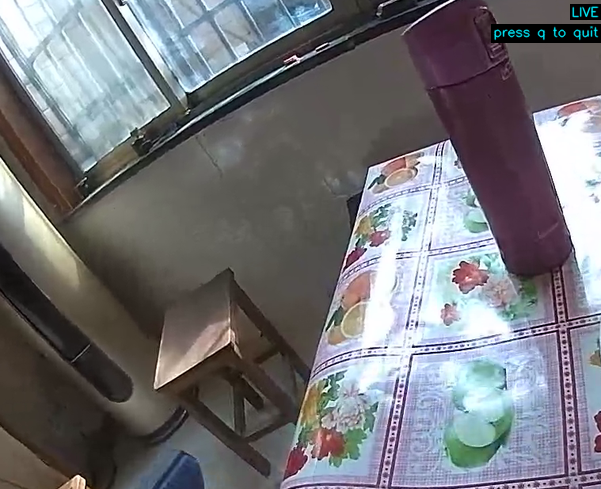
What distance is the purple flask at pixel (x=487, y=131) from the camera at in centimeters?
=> around 31 cm
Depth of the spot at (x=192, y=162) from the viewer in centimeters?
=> around 149 cm
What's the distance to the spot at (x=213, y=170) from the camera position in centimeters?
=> around 149 cm
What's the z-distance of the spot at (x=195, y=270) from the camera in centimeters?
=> around 174 cm
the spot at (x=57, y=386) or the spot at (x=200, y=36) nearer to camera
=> the spot at (x=200, y=36)
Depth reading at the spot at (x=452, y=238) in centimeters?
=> around 46 cm
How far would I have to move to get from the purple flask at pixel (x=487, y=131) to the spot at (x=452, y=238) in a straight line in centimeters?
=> around 17 cm
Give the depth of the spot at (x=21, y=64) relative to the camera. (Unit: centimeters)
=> around 168 cm
